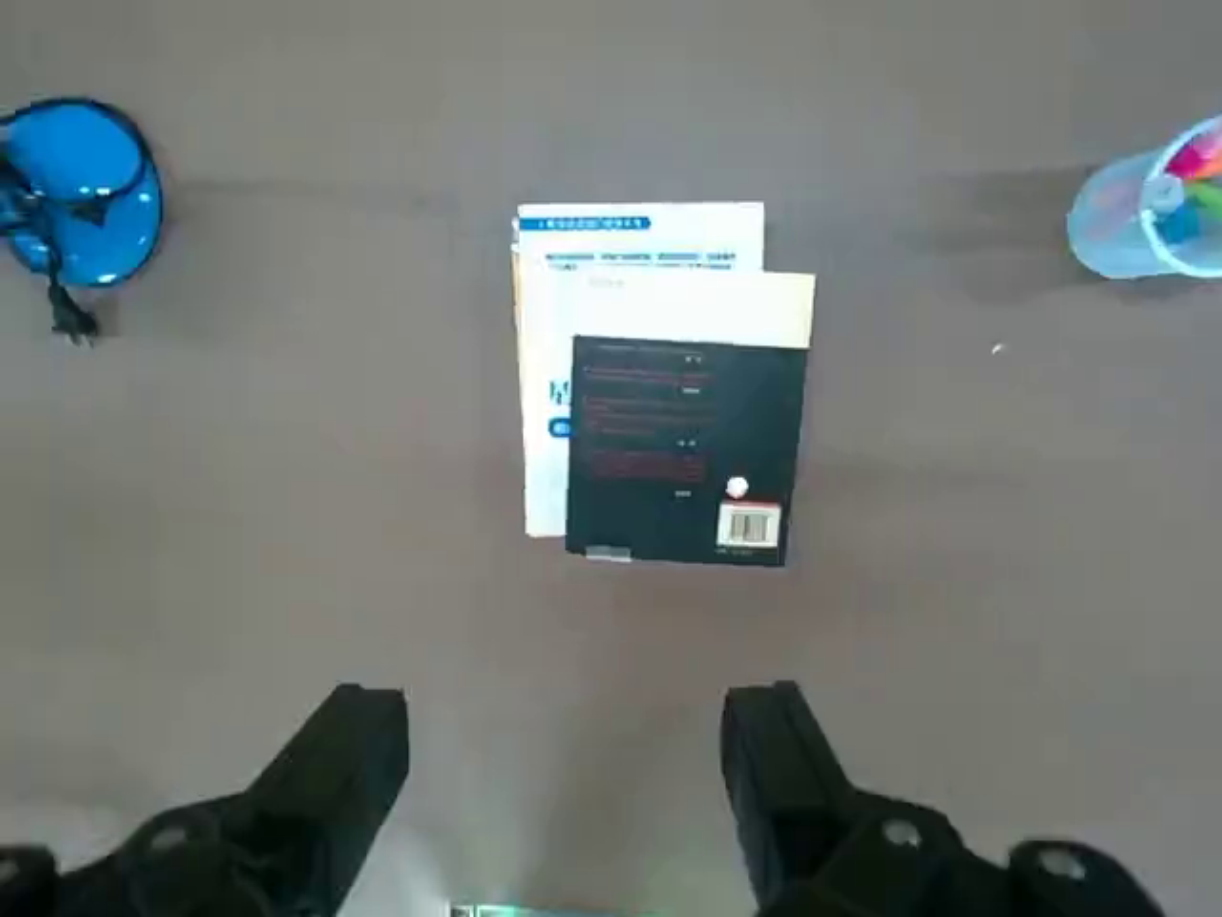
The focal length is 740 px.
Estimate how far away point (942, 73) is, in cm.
51.2
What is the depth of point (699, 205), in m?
0.498
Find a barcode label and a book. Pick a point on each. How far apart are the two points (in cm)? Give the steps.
Barcode label: at (745, 524), depth: about 52.9 cm
Book: at (690, 362), depth: about 50.7 cm
Offset across the image: about 12.0 cm
Depth offset = 52.9 - 50.7 = 2.2 cm
Distance = sqrt(offset across the image^2 + depth offset^2) = sqrt(12.0^2 + 2.2^2) = 12.2 cm
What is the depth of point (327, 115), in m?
0.559
